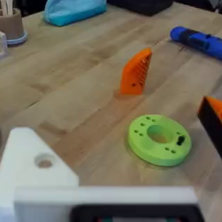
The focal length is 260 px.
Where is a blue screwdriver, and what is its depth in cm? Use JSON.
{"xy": [215, 45], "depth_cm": 59.0}
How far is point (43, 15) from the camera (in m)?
0.772
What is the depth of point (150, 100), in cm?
47.0
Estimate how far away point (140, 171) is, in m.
0.347
